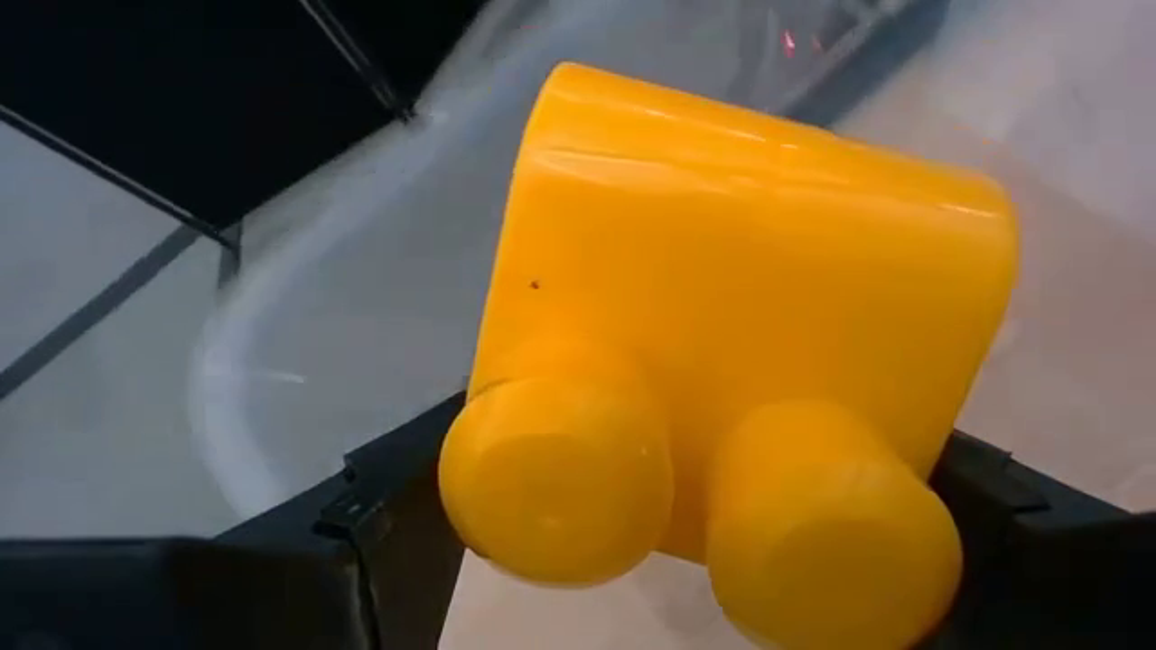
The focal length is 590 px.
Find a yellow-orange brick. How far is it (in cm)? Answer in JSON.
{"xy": [725, 343], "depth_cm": 7.5}
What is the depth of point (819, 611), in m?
0.07
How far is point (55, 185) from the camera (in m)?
1.62
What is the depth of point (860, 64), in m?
0.29
